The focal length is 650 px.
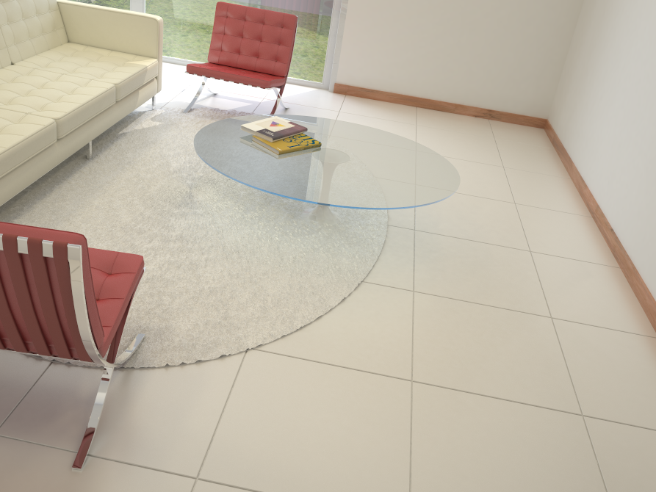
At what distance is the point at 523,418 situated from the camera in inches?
104

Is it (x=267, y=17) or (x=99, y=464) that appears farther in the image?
(x=267, y=17)

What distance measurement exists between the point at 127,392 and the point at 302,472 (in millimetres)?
723

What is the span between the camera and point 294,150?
12.1 feet

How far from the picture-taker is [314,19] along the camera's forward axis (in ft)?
20.0

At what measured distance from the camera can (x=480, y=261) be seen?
3.73 metres

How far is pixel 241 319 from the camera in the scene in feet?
9.54

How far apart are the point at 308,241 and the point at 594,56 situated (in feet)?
9.97

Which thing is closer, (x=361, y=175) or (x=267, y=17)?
(x=361, y=175)

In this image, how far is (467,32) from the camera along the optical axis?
5916 millimetres

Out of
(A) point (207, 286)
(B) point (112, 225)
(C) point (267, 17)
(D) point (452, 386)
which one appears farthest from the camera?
(C) point (267, 17)

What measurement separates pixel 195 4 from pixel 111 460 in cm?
505

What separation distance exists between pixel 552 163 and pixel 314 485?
4.00m

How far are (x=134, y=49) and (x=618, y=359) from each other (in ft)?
12.9

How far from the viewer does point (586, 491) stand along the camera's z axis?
2349 mm

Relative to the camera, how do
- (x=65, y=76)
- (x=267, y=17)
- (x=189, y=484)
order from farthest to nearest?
1. (x=267, y=17)
2. (x=65, y=76)
3. (x=189, y=484)

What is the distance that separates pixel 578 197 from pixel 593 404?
2.37 m

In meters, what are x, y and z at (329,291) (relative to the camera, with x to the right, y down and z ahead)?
(0.01, 0.22, 3.22)

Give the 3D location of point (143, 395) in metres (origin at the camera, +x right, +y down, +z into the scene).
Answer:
(-0.69, 0.55, 2.43)

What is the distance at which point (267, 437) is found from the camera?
235 centimetres

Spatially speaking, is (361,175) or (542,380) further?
(361,175)

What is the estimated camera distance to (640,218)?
3765 mm

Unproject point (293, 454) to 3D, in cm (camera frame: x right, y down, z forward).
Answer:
(-12, 72, 230)
